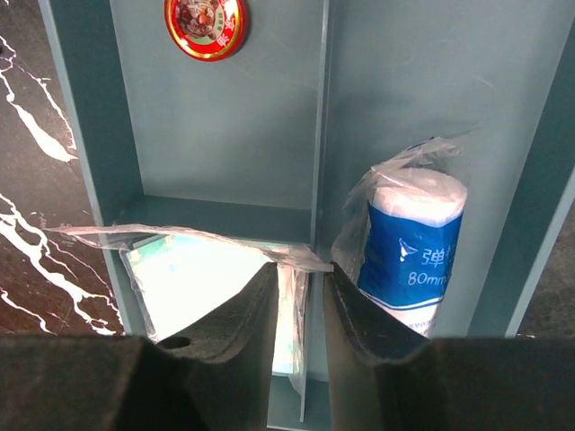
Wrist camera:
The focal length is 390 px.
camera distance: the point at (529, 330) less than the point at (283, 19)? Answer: no
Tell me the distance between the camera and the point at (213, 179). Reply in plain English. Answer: 15.7 cm, roughly.
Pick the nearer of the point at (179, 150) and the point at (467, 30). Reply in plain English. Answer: Should be the point at (467, 30).
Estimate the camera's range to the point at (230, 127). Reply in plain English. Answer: Roughly 14.5 cm.
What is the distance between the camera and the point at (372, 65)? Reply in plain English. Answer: I'd say 12.7 cm.
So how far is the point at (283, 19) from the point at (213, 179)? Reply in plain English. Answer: Roughly 6.4 cm in a straight line.
